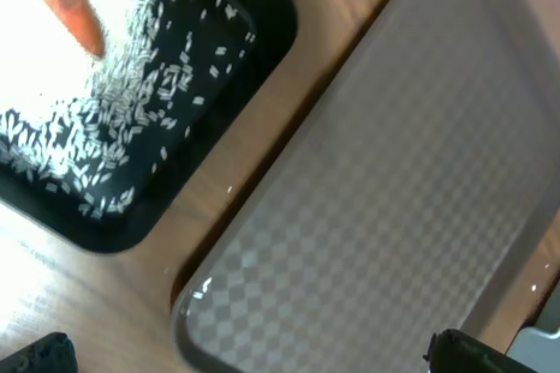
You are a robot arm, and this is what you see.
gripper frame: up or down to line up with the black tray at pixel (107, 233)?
down

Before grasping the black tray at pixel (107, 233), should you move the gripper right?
No.

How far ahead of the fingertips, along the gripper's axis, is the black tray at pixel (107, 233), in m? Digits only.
0.137

